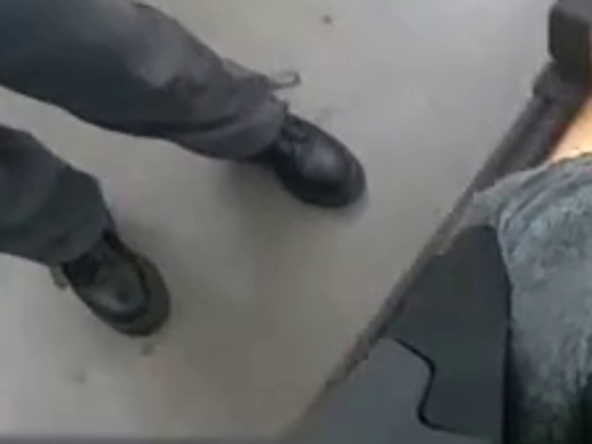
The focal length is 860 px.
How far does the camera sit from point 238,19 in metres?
1.86

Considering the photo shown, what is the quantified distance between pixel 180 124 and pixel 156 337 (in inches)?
17.07

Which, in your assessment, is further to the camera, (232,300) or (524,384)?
(232,300)

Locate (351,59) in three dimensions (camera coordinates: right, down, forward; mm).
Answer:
(115, -331, 1724)

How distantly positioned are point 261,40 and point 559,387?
5.852ft

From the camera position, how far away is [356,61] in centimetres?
171.7

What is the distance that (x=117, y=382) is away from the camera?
1.49 m

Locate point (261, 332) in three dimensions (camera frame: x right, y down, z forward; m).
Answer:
(-0.050, 0.183, 1.487)

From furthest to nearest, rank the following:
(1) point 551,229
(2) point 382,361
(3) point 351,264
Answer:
(3) point 351,264, (1) point 551,229, (2) point 382,361

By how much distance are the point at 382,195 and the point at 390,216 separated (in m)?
0.05

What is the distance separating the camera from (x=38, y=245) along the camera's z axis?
138.2 cm

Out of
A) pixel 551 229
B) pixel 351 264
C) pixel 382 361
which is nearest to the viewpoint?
pixel 382 361

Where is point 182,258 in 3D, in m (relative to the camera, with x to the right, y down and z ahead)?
(-0.194, 0.063, 1.593)

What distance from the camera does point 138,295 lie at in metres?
1.52

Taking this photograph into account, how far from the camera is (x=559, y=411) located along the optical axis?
7.8cm

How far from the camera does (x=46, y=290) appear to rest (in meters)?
1.57

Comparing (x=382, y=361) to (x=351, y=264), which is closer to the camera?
(x=382, y=361)

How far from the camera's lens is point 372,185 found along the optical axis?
1.58m

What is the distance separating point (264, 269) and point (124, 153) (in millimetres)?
403

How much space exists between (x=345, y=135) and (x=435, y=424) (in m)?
1.60

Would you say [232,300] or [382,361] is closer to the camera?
[382,361]

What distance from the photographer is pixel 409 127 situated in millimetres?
1614
